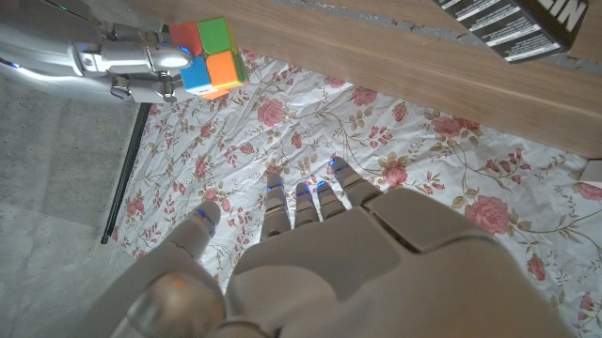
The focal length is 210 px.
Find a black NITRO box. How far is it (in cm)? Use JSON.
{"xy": [528, 28], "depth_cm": 17.2}
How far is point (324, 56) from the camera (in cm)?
47.4
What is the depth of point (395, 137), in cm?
51.5
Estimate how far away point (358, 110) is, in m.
0.551
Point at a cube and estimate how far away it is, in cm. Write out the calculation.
Position in the image: (195, 74)
Edges: (183, 82), (208, 72)
Apparent size = √((208 - 183)² + (82 - 72)²) = 27 px
True size ≈ 2.3 cm
Depth = focal length × true size / apparent size = 210 × 2.3 / 27 = 17.9 cm
